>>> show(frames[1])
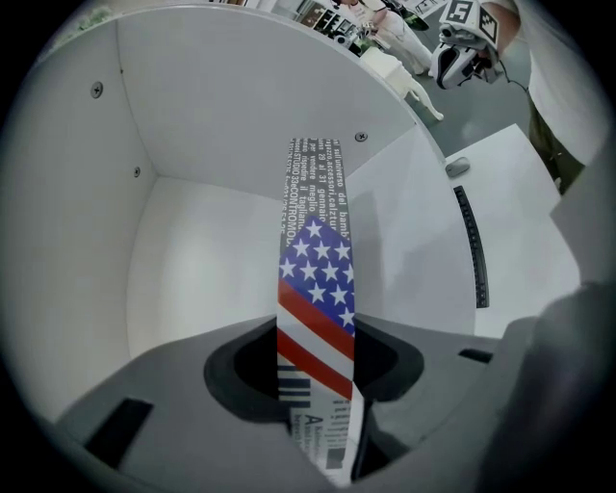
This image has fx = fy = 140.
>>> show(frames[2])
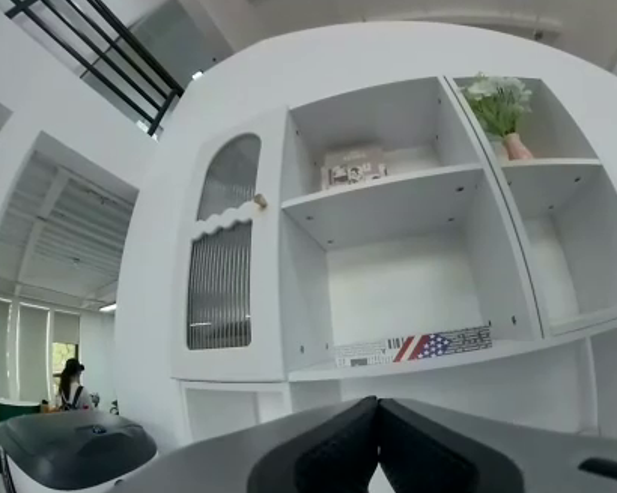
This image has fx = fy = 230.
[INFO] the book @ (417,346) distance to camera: 28.4 centimetres
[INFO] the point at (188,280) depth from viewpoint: 49.3 centimetres
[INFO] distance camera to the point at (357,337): 52.5 centimetres
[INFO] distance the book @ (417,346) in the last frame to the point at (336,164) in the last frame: 52.9 centimetres
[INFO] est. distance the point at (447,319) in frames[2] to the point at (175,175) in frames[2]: 137.6 centimetres
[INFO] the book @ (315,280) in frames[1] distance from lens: 8.2 centimetres
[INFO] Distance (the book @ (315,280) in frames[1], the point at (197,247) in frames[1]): 20.1 centimetres
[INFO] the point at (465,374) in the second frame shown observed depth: 38.3 centimetres
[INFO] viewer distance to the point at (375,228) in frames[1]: 15.9 centimetres
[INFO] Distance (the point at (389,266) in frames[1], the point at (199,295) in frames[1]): 24.9 centimetres
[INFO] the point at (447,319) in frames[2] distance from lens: 44.7 centimetres
